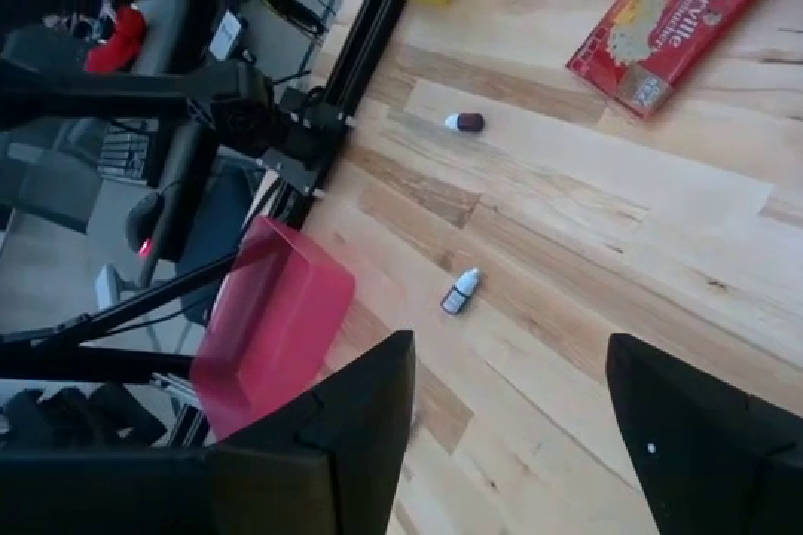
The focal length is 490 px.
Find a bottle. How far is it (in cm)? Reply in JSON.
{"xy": [464, 287], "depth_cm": 44.4}
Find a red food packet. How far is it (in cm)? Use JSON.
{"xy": [653, 36], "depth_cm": 37.5}
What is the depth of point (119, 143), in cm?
114.0
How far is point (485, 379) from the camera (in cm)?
42.5
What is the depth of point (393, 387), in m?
0.084
